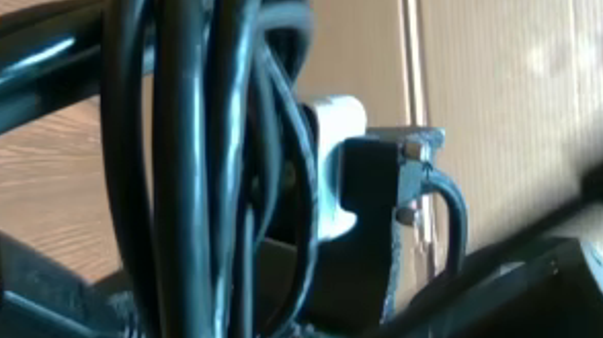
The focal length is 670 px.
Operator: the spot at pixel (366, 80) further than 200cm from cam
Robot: no
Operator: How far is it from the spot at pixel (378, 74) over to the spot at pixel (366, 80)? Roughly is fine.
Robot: About 2cm, straight-line.
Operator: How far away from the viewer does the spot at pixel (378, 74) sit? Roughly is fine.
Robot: I'd say 89cm.
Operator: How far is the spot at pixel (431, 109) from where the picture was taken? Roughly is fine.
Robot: Around 88cm.
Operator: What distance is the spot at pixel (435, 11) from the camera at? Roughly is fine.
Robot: About 88cm.
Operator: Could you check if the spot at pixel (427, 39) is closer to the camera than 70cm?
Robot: no
